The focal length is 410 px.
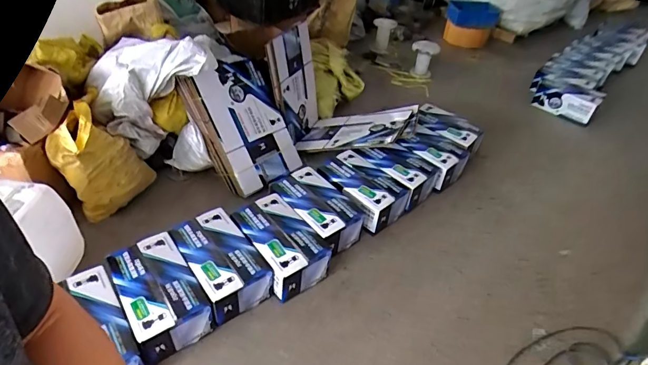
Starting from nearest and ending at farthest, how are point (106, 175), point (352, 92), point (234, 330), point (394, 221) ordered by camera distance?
point (234, 330), point (106, 175), point (394, 221), point (352, 92)

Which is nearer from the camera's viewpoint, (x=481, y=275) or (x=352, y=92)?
(x=481, y=275)

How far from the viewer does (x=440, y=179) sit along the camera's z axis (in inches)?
82.66

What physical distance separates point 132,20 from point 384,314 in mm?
1641

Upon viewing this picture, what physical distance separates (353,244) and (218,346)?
66.8 centimetres

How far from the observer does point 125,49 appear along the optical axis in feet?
5.260

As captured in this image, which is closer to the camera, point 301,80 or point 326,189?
point 326,189

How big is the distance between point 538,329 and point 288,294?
1006mm

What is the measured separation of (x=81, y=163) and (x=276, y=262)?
2.746 feet

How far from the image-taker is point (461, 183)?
219.2cm

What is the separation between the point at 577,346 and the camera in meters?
1.605

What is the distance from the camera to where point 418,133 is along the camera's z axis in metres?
2.186

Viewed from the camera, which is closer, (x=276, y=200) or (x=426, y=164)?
(x=276, y=200)

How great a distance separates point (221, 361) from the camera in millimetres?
1405

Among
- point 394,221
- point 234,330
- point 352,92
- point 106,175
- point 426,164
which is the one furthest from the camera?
point 352,92

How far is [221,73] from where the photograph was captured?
1.791 meters

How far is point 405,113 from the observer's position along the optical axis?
2.289 meters

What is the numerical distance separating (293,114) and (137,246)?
1.003 meters

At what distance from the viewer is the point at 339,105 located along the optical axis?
234.0 centimetres

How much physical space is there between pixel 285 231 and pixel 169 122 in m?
0.730

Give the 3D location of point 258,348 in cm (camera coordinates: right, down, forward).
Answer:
(-23.1, 58.5, 144.5)

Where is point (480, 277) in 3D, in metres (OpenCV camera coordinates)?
(0.663, 0.404, 1.743)

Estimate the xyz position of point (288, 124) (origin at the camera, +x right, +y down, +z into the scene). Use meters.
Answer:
(-0.183, -0.302, 2.148)
